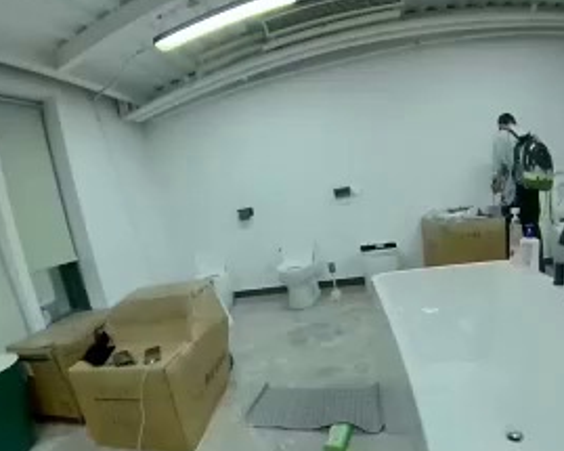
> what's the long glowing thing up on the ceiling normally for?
it's a light fixture, used to light up the room.
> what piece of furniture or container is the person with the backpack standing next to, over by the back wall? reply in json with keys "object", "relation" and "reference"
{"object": "person with backpack", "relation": "next to", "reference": "cardboard box"}
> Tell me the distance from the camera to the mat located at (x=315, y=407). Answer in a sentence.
The mat located at (x=315, y=407) sits 4.6 ft from the camera.
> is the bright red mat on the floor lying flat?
the mat on the floor is grey, not red, and it's lying mostly flat.
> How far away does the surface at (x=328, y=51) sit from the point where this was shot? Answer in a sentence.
The surface at (x=328, y=51) sits 11.1 ft from the camera.
